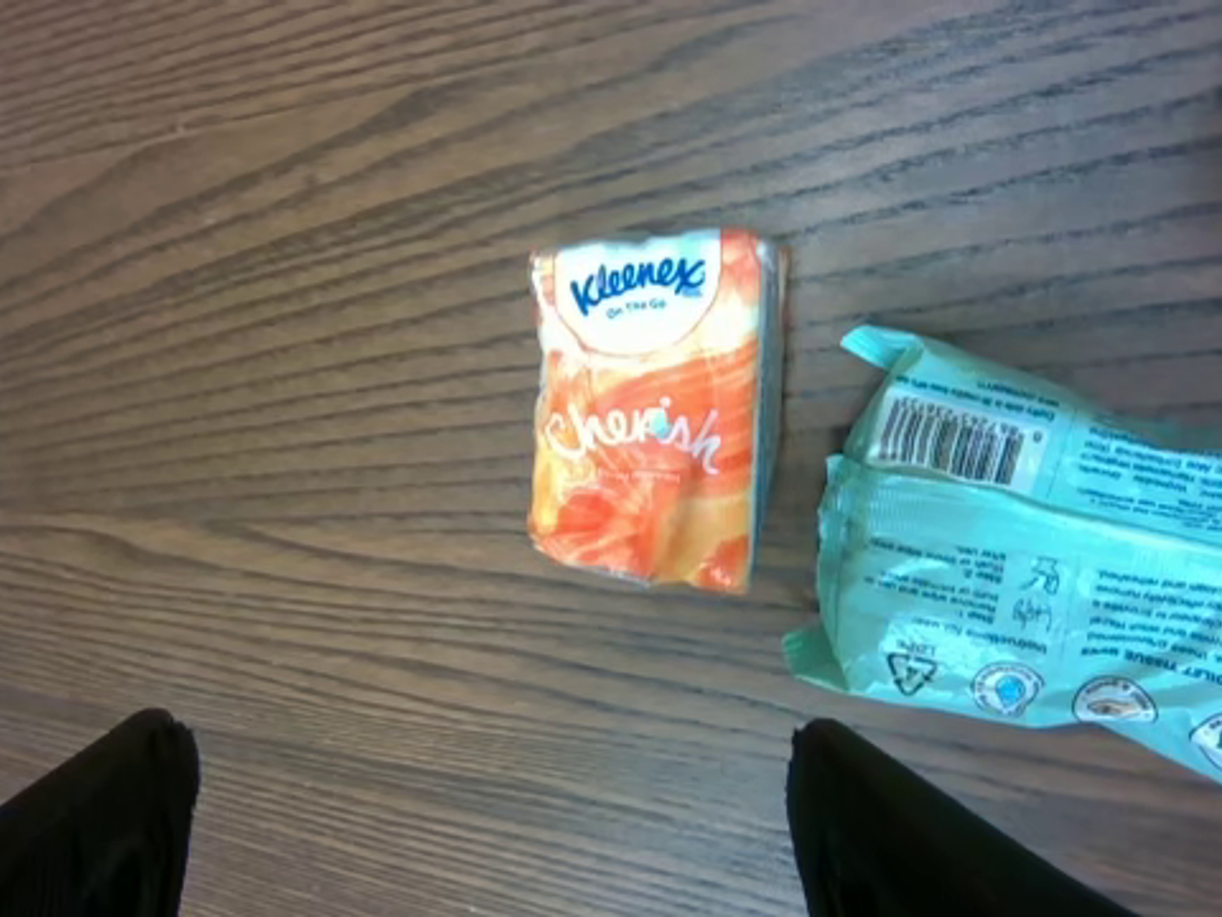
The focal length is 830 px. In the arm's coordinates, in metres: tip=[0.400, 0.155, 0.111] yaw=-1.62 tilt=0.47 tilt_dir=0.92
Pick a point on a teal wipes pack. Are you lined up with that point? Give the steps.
Teal wipes pack: at (1090, 599)
Spot straight below the gripper: (676, 549)
Error right in the picture ≈ 0.077 m
Error up in the picture ≈ -0.002 m
Picture right, in the arm's axes = (cos(yaw), sin(yaw)) = (cos(-1.62), sin(-1.62)) = (-0.049, -0.999)
Picture up, in the arm's axes = (-sin(yaw), cos(yaw)) = (0.999, -0.049)
Move = error right * picture right + error up * picture up = 0.077 * (-0.049, -0.999) + (-0.002) * (0.999, -0.049) = (-0.006, -0.077) m
New position = tip + move = (0.400, 0.155) + (-0.006, -0.077) = (0.394, 0.078) m
Distance to move = sqrt((-0.006)^2 + (-0.077)^2) = 0.077 m
Lined up (within 0.02 m)? 0.077 >= 0.02, so no
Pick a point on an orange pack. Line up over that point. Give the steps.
Orange pack: at (650, 419)
Spot straight below the gripper: (676, 549)
Error right in the picture ≈ -0.006 m
Error up in the picture ≈ 0.028 m
Picture right, in the arm's axes = (cos(yaw), sin(yaw)) = (cos(-1.62), sin(-1.62)) = (-0.049, -0.999)
Picture up, in the arm's axes = (-sin(yaw), cos(yaw)) = (0.999, -0.049)
Move = error right * picture right + error up * picture up = -0.006 * (-0.049, -0.999) + 0.028 * (0.999, -0.049) = (0.028, 0.005) m
New position = tip + move = (0.400, 0.155) + (0.028, 0.005) = (0.428, 0.160) m
Distance to move = sqrt(0.028^2 + 0.005^2) = 0.028 m
Lined up already (within 0.02 m)? 0.028 >= 0.02, so no
